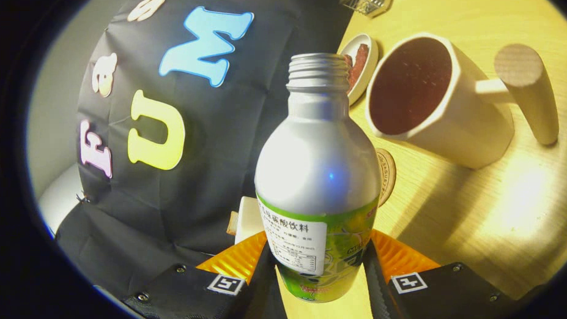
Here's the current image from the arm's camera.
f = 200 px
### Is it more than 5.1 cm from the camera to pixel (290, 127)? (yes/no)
Yes

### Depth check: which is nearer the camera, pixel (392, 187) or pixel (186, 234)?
Pixel (392, 187)

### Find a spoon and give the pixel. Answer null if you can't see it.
null

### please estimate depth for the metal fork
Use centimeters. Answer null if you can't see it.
null

